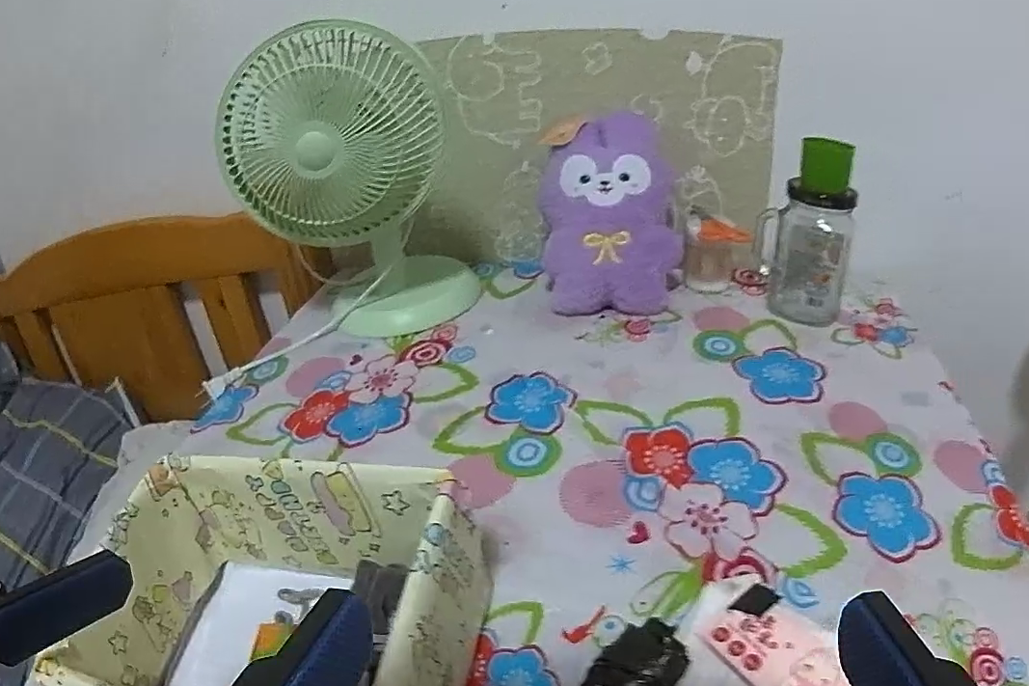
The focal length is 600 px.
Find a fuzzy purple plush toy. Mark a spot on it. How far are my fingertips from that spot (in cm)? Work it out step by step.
Where the fingertips would meet: pixel (608, 594), depth ≈ 12.9 cm
Fuzzy purple plush toy: pixel (605, 224), depth ≈ 56.2 cm
Ahead = object depth - fingertip depth = 56.2 - 12.9 = 43.3 cm
Right of the fingertips ≈ 0.0 cm
Down from the fingertips ≈ -24.0 cm
Straight-line distance = sqrt(ahead^2 + right^2 + down^2) = sqrt(43.3^2 + 0.0^2 + (-24.0)^2) = 49.5 cm
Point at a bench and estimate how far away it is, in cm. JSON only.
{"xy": [172, 316], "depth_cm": 75.3}
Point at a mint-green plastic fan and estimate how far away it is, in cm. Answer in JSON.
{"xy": [335, 156], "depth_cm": 42.2}
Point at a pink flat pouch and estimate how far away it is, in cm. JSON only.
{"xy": [788, 668], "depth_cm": 26.3}
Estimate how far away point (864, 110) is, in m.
0.57
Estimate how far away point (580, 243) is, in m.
0.57
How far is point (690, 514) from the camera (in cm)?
38.6
